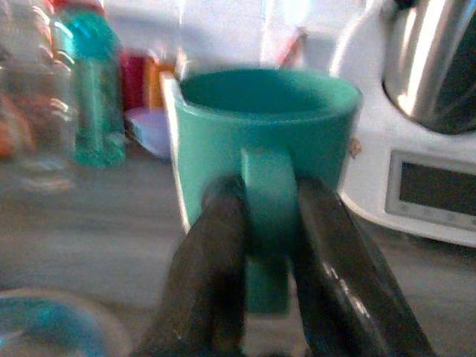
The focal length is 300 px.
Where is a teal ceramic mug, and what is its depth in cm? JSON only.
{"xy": [271, 126], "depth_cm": 8.4}
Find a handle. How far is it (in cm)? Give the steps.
Pixel: (266, 167)
Edge pixels: (268, 149), (274, 312)
Size in the image = sqrt((274 - 268)**2 + (312 - 149)**2) = 163 px
Actual size ~ 4.6 cm
Distance = focal length * actual size / size in the image = 300 * 4.6 / 163 = 8.5 cm
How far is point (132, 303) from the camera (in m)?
0.222
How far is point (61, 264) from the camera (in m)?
0.255
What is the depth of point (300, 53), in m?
0.597
